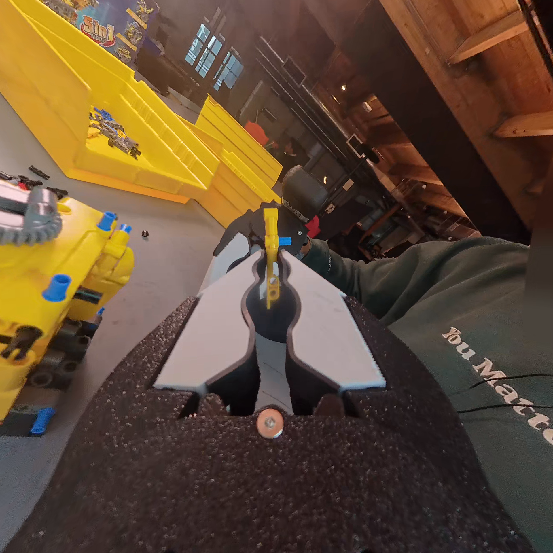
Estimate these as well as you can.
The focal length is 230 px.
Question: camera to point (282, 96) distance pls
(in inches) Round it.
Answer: 185 inches

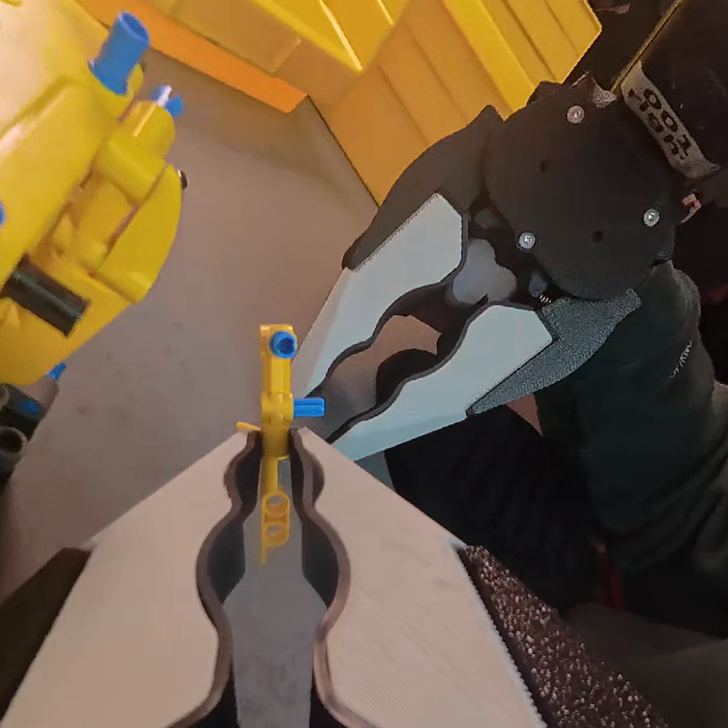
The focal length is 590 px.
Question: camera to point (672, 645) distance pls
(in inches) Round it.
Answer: 12 inches

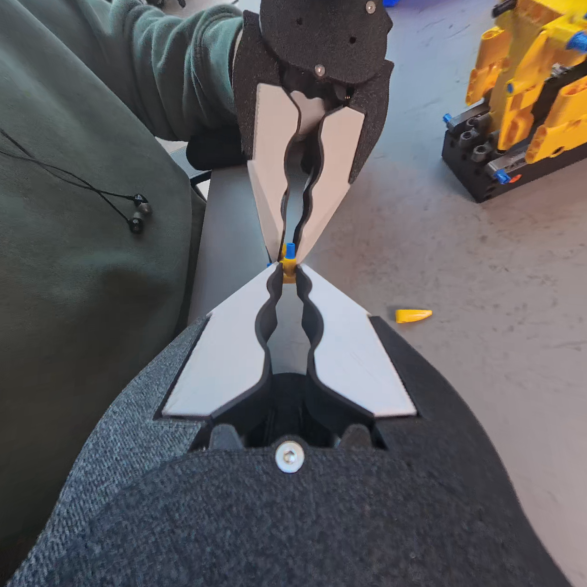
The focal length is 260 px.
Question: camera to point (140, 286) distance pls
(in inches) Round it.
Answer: 9 inches

